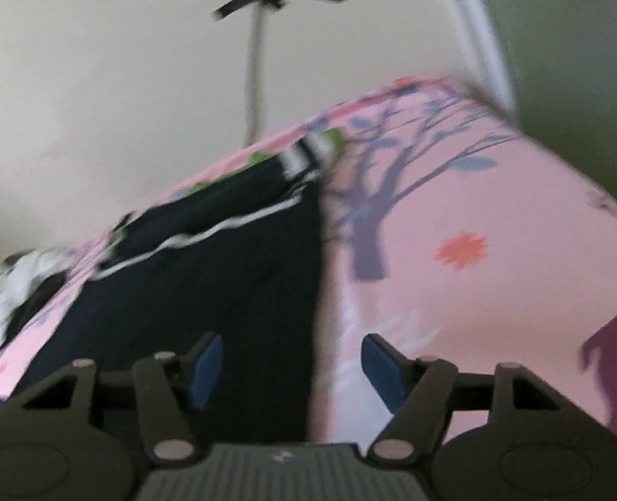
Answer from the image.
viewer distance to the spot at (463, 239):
9.2 inches
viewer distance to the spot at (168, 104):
21.9 inches
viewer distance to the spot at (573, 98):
11.5 inches
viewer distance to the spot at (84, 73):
20.5 inches
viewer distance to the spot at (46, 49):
19.2 inches
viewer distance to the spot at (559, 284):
6.8 inches
